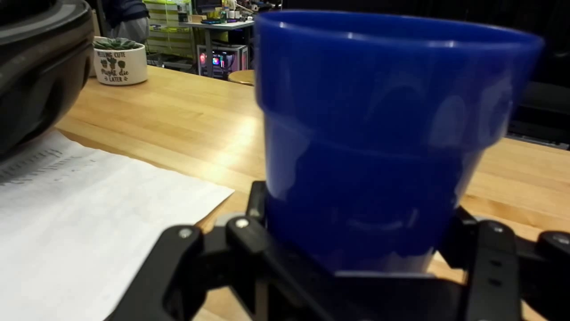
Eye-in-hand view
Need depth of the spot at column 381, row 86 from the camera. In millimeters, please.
Roughly 76 mm.
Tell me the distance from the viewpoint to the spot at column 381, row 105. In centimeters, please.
Roughly 7.8 cm.
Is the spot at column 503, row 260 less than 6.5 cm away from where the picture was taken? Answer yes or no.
No.
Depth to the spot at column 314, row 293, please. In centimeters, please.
Roughly 7.8 cm.
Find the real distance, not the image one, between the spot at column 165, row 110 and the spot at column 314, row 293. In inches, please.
Roughly 17.3 in.
